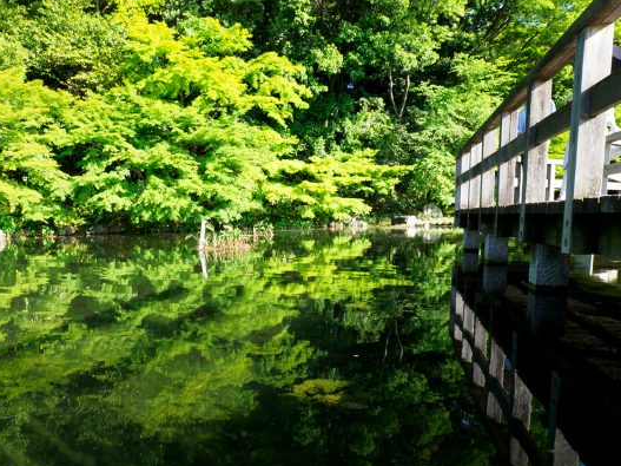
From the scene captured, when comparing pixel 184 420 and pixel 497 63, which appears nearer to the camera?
pixel 184 420

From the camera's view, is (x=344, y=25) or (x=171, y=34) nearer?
(x=171, y=34)

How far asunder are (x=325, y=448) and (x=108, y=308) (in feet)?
13.2

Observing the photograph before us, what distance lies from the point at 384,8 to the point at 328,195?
28.8 ft

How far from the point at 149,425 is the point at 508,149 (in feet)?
15.8

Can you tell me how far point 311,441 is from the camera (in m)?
2.60

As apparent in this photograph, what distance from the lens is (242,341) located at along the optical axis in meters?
4.35

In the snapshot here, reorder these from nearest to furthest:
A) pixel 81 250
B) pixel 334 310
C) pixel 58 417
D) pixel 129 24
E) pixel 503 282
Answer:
pixel 58 417
pixel 334 310
pixel 503 282
pixel 81 250
pixel 129 24

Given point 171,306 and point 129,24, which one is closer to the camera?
point 171,306

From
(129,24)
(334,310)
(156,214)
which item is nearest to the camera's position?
(334,310)

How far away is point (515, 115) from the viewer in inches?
234

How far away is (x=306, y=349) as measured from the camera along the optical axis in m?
4.19

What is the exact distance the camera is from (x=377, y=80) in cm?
2506

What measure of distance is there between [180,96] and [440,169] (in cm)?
1177

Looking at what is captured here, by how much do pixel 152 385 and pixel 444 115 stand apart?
20.6 metres

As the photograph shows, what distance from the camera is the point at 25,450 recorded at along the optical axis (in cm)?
232

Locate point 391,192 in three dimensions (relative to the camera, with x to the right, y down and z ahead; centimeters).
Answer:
(398, -202, 2354)

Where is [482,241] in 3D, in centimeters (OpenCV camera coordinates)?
(575, 30, 1616)

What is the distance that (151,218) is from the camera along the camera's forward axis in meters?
15.9

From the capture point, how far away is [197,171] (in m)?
15.5

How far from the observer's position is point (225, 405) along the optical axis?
299cm

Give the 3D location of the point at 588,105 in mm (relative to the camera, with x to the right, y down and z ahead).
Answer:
(1896, -878, 3392)

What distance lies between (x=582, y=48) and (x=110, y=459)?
4200 mm
